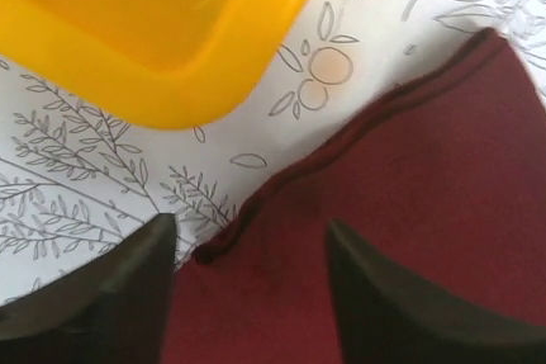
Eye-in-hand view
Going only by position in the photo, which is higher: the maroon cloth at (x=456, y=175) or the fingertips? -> The maroon cloth at (x=456, y=175)
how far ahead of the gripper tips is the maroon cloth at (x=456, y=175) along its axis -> 16 mm
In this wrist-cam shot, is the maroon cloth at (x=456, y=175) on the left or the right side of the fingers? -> Right
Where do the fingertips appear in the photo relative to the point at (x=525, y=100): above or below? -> Below
